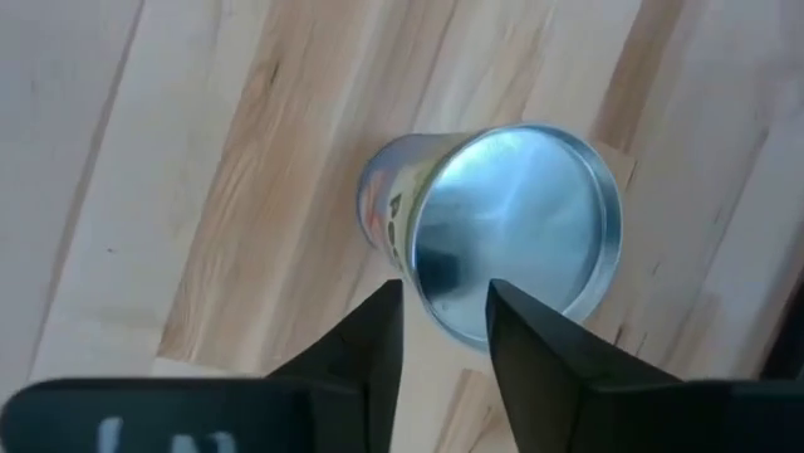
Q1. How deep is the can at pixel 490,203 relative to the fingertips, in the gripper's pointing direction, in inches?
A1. 0.8 inches.

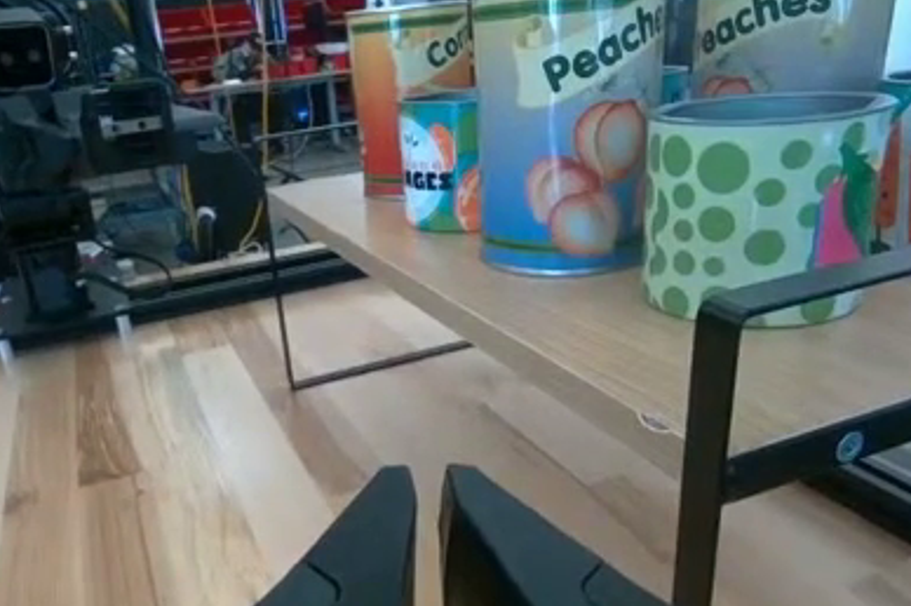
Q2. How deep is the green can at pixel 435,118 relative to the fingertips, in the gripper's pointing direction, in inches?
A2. 9.9 inches.

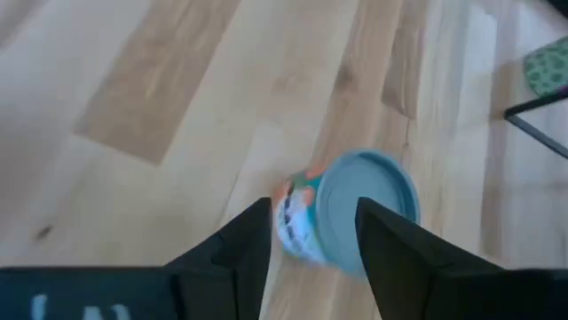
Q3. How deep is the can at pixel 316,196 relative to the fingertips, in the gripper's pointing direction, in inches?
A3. 0.8 inches.

